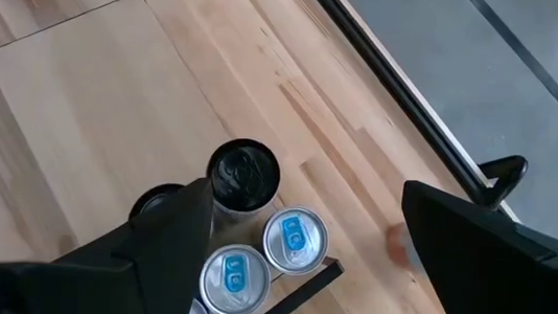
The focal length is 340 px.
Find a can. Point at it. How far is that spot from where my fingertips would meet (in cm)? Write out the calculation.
Where the fingertips would meet: at (317, 191), depth ≈ 10.9 cm
Can: at (295, 237), depth ≈ 26.2 cm
Ahead = object depth − fingertip depth = 26.2 − 10.9 = 15.3 cm
Right of the fingertips ≈ -0.2 cm
Down from the fingertips ≈ 6.1 cm
Straight-line distance = √(ahead² + right² + down²) = √(15.3² + (-0.2)² + 6.1²) = 16.5 cm
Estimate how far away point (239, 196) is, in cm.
24.6
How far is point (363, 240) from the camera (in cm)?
44.7
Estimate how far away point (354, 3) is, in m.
1.625
